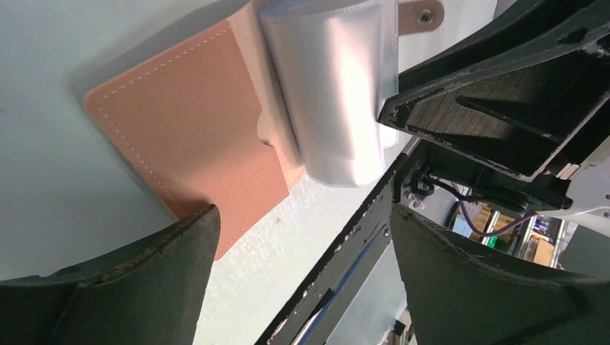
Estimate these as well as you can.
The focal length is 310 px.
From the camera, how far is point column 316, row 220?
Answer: In camera coordinates, point column 316, row 220 has a depth of 0.25 meters.
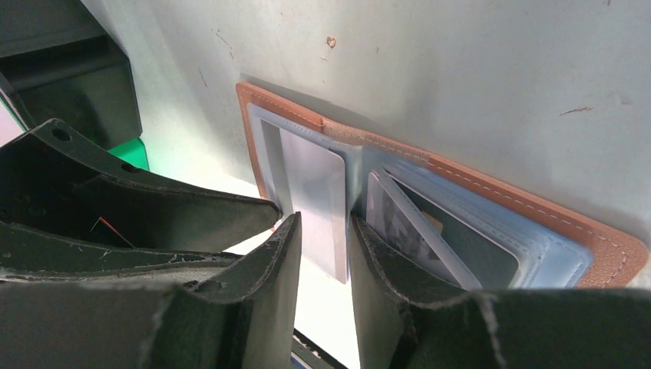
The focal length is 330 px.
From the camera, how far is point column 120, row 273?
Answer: In camera coordinates, point column 120, row 273 has a depth of 0.12 meters.
